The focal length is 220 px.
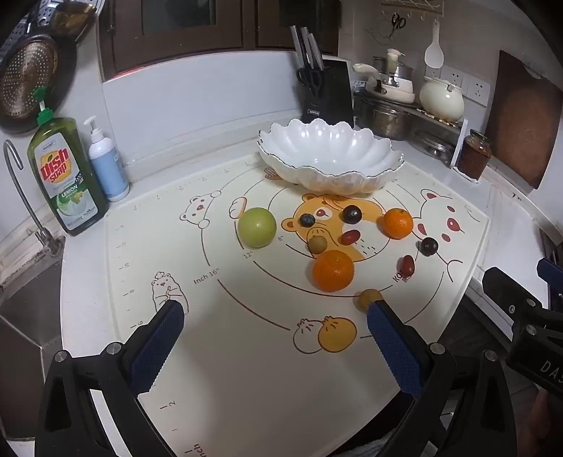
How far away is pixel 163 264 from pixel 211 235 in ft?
0.262

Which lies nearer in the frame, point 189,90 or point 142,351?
point 142,351

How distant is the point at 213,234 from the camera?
0.303m

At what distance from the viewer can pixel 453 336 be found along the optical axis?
184mm

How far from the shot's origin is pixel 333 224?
0.321 metres

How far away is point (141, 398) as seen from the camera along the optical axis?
13.8 cm

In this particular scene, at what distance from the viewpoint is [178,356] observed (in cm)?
17.8

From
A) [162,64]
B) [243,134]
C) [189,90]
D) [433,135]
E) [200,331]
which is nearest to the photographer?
[200,331]

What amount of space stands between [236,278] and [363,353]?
164 millimetres

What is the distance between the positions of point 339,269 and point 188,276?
0.576 feet

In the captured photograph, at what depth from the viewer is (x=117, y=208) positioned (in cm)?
35.5

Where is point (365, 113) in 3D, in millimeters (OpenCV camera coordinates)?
(285, -390, 646)

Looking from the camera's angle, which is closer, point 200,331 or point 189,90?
point 200,331

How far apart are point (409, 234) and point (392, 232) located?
0.047 metres

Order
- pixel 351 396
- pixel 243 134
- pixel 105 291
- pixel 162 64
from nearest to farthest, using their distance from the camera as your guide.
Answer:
pixel 351 396 → pixel 105 291 → pixel 162 64 → pixel 243 134

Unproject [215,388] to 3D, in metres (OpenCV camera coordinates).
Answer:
(-0.060, 0.145, 0.159)

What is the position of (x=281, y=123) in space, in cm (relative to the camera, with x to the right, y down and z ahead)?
(0.0, -30.6, 59.8)

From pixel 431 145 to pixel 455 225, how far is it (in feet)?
1.139

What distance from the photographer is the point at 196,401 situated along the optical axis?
0.147 m

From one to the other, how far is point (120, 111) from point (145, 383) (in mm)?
499

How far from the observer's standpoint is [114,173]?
33.7 centimetres

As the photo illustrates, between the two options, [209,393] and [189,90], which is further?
[189,90]

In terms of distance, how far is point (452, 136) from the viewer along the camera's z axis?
1.915 ft
